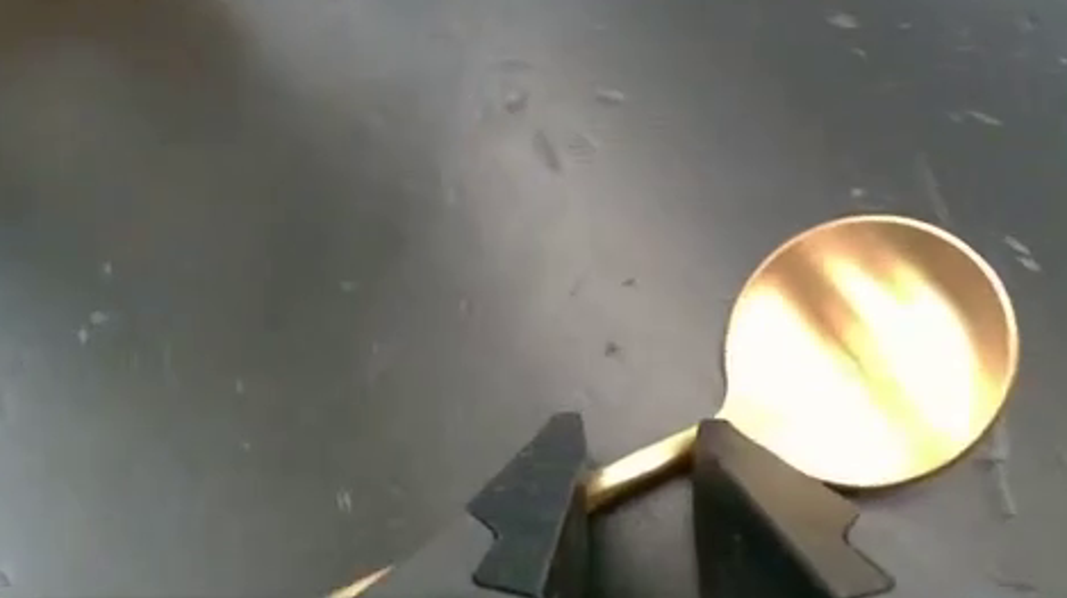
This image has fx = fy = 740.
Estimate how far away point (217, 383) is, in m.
0.122
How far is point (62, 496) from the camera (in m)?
0.119
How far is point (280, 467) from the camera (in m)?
0.115
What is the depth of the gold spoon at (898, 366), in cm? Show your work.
Real size: about 3.9 cm
Edges: (751, 278), (991, 422)
Size in pixels = sqrt((991 - 751)^2 + (422 - 278)^2) = 280 px
Depth = focal length * real size / size in pixels = 740 * 3.9 / 280 = 10.3 cm
